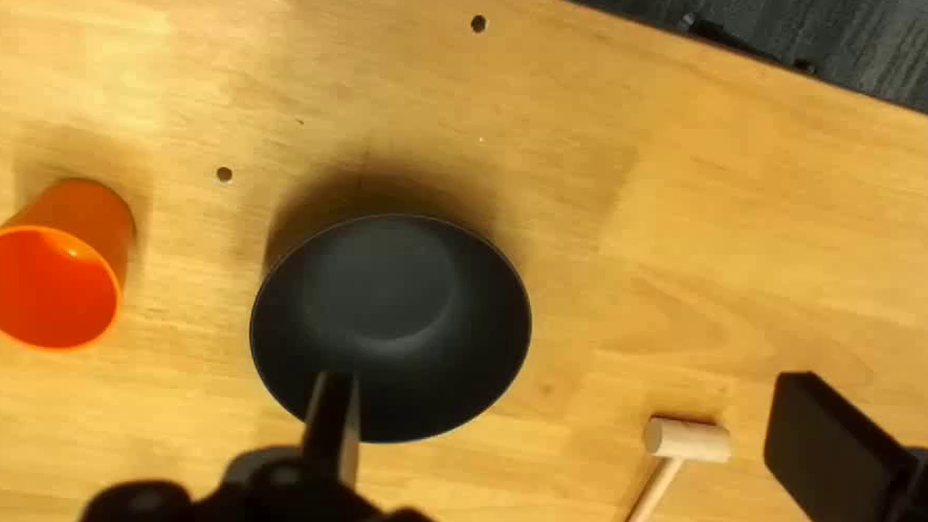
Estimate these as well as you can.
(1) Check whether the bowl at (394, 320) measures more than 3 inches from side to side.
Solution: yes
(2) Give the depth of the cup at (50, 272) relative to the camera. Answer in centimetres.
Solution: That's 45.2 centimetres.
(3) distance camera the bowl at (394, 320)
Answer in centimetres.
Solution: 52.1 centimetres or so.
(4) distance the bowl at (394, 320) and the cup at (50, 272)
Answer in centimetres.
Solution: Estimated: 21.3 centimetres.
